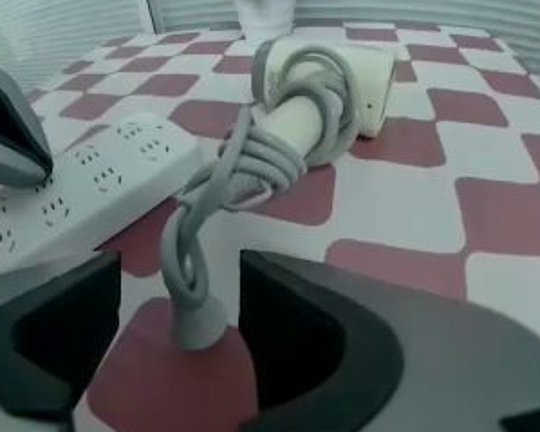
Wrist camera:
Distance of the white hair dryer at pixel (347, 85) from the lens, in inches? 7.2
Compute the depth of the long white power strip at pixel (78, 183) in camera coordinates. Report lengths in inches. 6.5
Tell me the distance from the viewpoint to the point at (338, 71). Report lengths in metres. 0.184
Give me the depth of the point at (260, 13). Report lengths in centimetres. 33.0
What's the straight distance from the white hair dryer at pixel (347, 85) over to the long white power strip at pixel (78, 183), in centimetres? 20.7
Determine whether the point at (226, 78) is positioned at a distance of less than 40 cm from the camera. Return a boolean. True
